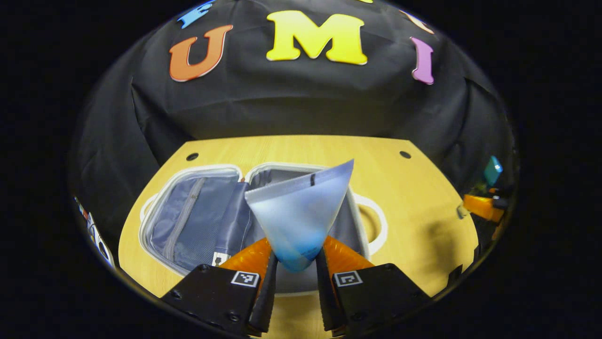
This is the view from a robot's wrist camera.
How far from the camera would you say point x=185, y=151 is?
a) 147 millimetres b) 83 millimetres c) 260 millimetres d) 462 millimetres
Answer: d
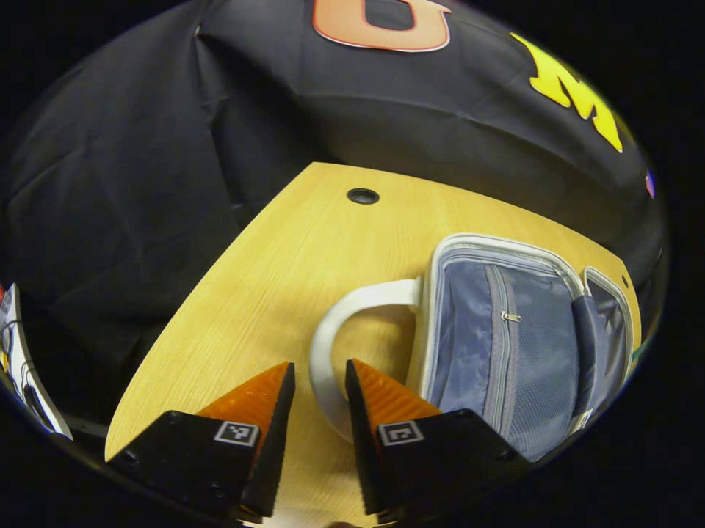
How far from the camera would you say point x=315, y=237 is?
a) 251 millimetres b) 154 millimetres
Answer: a
